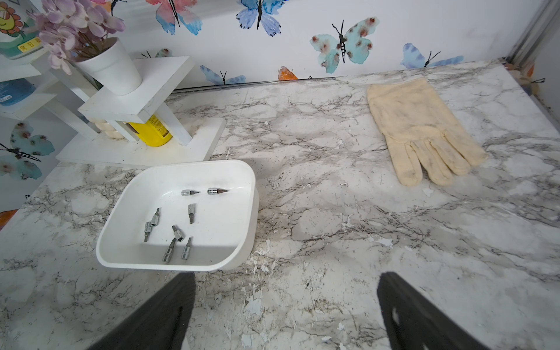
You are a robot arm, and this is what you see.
Prompt: Would the cream glove need to move right to be level horizontally with the gripper, the gripper staying put? Answer yes or no.
Response: No

Prompt: If the cream glove were slid to the white pot located at [109, 67], which way would it move in the image, down or up?
Response: Up

Prompt: Would you say the claw sits to the right of the white pot located at [109, 67]? Answer yes or no.
Response: Yes

